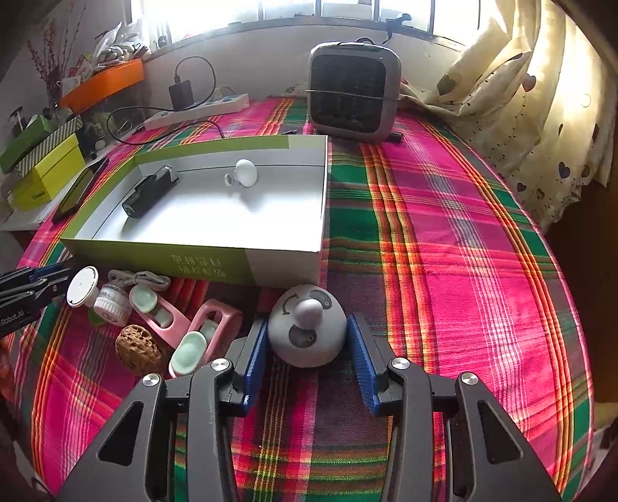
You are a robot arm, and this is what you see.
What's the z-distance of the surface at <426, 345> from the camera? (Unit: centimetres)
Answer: 11.6 centimetres
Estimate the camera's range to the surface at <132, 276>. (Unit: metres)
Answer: 0.132 metres
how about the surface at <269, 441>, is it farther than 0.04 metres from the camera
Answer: yes
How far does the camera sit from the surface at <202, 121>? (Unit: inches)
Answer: 14.1 inches
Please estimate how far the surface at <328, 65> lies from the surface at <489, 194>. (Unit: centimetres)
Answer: 24.7 centimetres
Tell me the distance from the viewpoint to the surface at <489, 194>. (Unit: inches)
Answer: 8.5 inches
